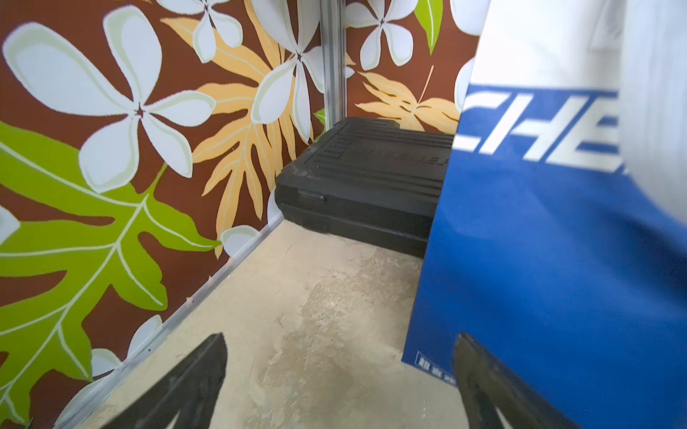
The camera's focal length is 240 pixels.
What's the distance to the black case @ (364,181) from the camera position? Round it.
0.31m.
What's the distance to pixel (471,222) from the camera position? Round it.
0.13m.
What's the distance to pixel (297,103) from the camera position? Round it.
0.43m.
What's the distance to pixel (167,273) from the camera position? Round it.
0.28m.
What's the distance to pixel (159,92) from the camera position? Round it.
0.23m.
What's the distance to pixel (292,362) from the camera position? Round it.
0.22m.
